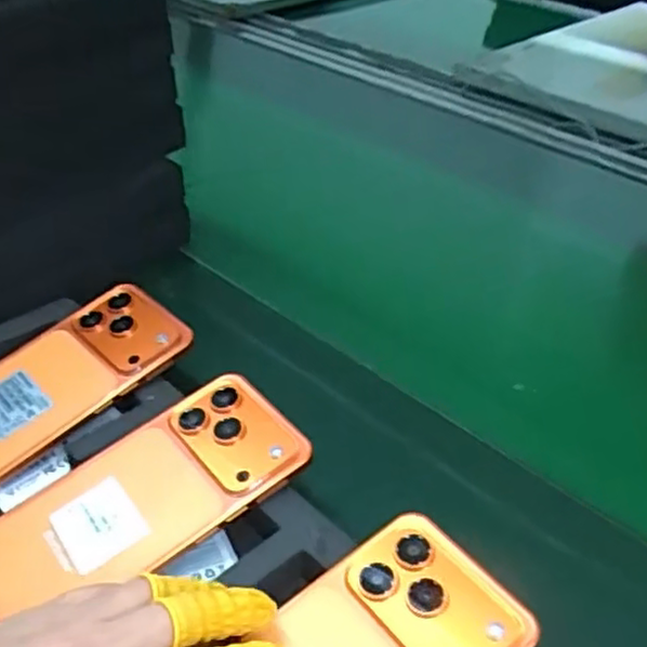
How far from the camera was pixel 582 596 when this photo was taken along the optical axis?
1.195 feet

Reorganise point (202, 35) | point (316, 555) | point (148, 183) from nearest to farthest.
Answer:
1. point (316, 555)
2. point (148, 183)
3. point (202, 35)

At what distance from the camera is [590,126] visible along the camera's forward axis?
2.683 feet

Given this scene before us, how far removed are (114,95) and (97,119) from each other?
0.02 metres

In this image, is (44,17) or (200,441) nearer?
(200,441)

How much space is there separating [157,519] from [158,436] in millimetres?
51

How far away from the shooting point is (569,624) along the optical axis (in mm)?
359

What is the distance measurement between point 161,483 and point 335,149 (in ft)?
1.95

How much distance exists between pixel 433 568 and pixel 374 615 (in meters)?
0.03

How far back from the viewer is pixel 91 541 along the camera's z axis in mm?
335

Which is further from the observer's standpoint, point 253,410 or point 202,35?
point 202,35

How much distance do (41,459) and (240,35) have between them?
823 mm

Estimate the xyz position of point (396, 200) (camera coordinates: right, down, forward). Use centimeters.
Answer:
(7.9, -13.3, 86.1)

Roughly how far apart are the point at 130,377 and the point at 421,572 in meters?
0.20

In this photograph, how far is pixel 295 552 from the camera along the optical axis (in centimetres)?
33.2

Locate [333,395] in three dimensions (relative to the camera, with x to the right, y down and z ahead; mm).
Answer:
(5, 47, 459)

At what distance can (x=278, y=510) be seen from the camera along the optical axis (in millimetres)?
349

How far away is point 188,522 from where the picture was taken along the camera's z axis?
0.34 m

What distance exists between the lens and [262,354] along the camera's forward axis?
48.5cm

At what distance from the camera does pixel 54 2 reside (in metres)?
0.45

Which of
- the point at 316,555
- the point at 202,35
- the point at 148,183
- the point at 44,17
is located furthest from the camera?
the point at 202,35

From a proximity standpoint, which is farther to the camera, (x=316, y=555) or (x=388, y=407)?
(x=388, y=407)

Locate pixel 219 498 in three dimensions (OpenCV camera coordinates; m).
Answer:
(-0.051, 0.085, 0.347)
